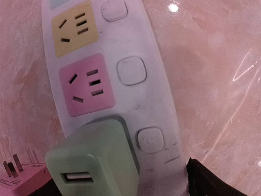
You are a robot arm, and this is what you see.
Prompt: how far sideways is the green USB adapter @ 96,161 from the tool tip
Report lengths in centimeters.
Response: Should be 1.4 centimeters left.

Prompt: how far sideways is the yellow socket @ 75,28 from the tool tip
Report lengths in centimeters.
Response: Should be 3.8 centimeters left.

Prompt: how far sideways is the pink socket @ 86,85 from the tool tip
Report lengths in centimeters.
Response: Should be 2.8 centimeters left.

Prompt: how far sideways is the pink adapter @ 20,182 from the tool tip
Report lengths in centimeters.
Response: Should be 10.5 centimeters left.

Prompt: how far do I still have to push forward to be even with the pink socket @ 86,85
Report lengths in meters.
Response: Something like 0.018 meters.

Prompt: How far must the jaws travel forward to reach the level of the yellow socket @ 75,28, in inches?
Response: I'd say 1.3 inches.

